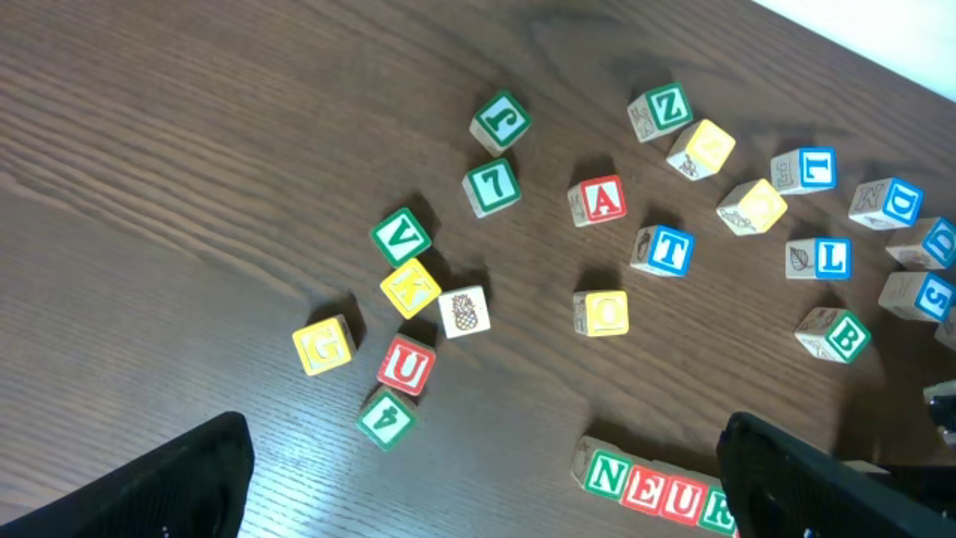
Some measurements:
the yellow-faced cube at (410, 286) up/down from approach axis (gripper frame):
0.078 m down
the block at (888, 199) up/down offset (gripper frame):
0.041 m down
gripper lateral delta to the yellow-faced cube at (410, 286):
0.047 m to the left
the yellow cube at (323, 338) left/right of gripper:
Left
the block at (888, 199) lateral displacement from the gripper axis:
0.311 m to the right
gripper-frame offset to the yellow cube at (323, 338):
0.102 m to the left, 0.105 m down, 0.190 m forward
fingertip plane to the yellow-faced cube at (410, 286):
0.212 m
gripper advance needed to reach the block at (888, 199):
0.284 m
